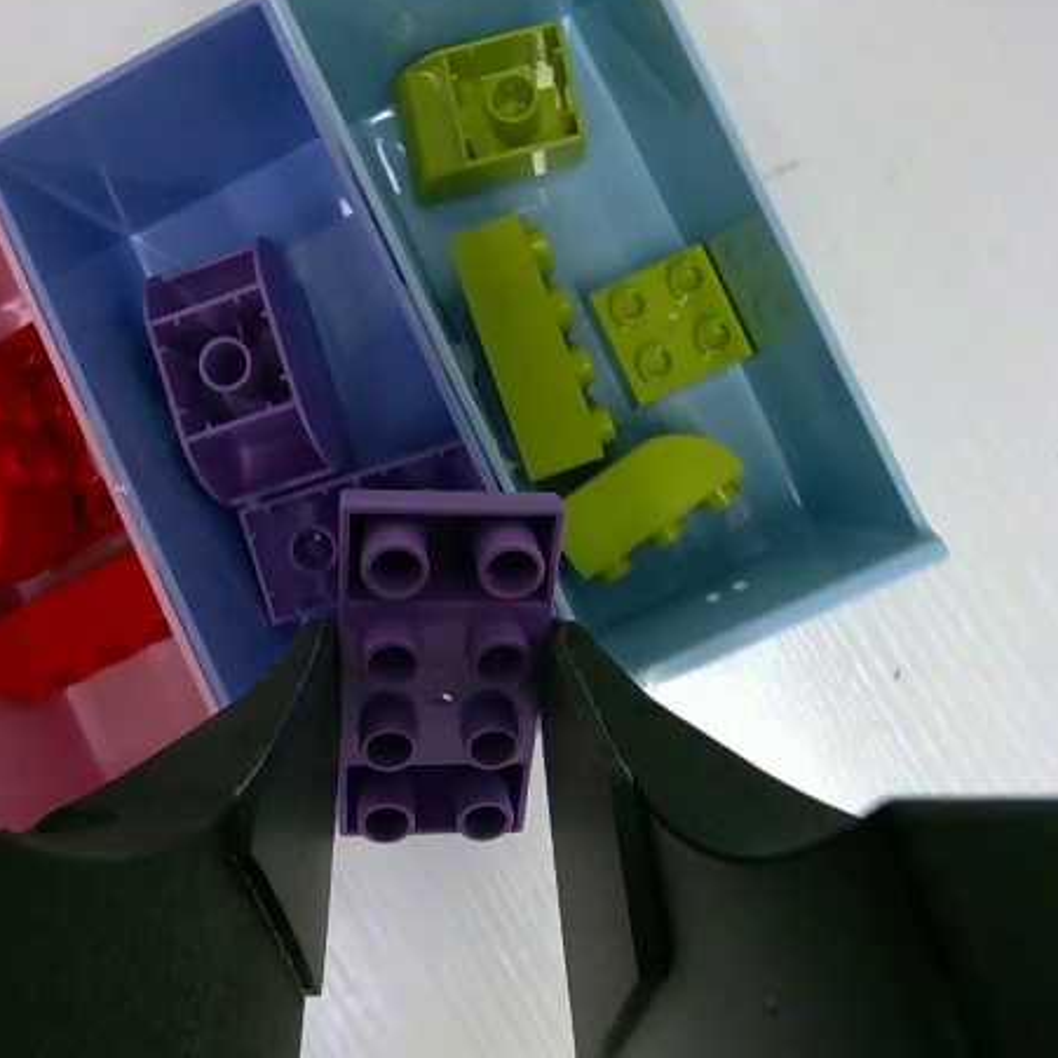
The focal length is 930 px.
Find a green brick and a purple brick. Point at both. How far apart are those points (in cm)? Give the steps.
Green brick: pixel (486, 109), depth ≈ 23.5 cm
Purple brick: pixel (294, 529), depth ≈ 24.2 cm
Offset across the image ≈ 11.9 cm
Depth offset = 24.2 - 23.5 = 0.7 cm
Distance = √(offset across the image² + depth offset²) = √(11.9² + 0.7²) = 11.9 cm
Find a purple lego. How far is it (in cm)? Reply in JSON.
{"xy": [446, 571], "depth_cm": 13.2}
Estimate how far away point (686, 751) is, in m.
0.091
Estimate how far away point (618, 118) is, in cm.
25.3
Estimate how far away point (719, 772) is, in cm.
8.5
